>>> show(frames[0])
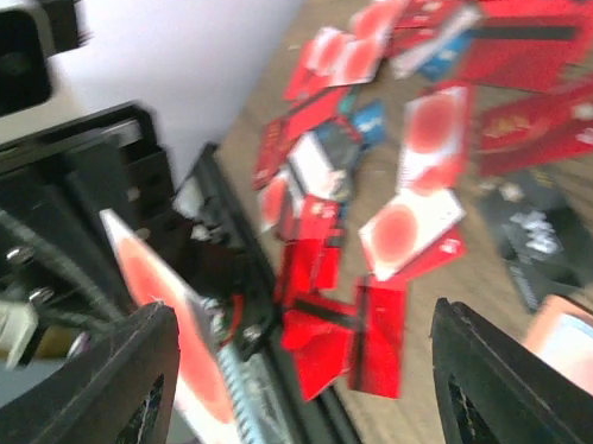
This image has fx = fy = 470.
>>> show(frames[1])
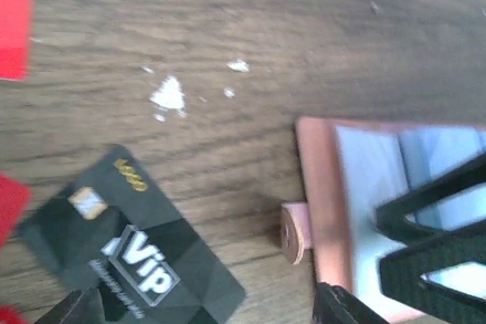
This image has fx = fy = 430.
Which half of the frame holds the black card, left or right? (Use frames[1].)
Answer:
left
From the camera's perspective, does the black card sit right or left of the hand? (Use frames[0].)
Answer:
right
